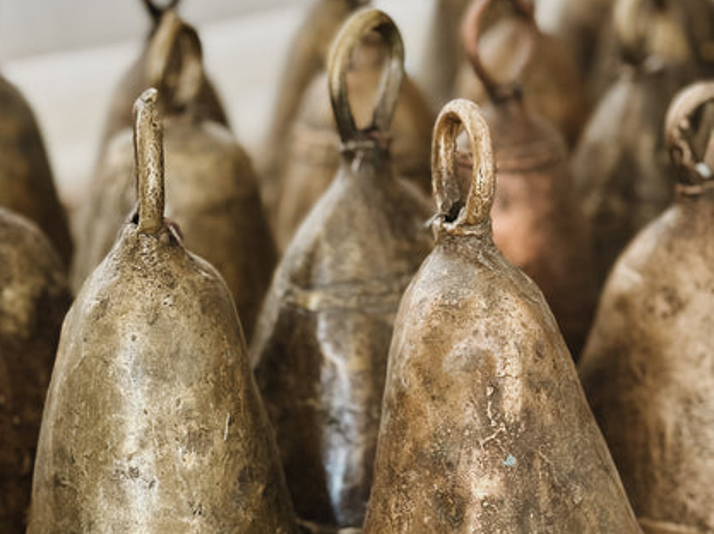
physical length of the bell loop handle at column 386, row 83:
41 mm
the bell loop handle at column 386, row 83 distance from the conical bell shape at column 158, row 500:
164 mm
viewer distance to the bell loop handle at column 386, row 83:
772 mm
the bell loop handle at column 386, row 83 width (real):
22 mm
